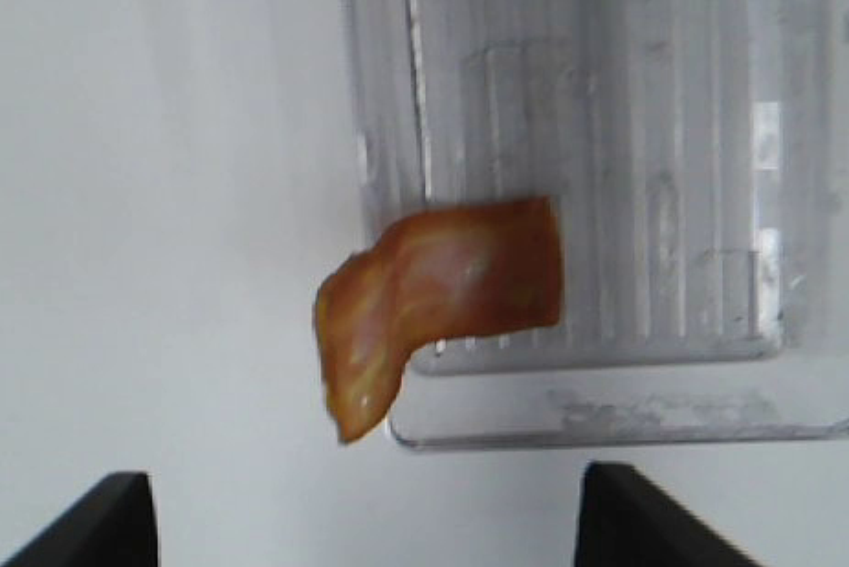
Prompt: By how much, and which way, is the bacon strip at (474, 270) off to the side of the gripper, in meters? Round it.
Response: Right: 0.04 meters

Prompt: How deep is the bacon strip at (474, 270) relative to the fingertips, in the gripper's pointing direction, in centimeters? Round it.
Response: 17 centimeters

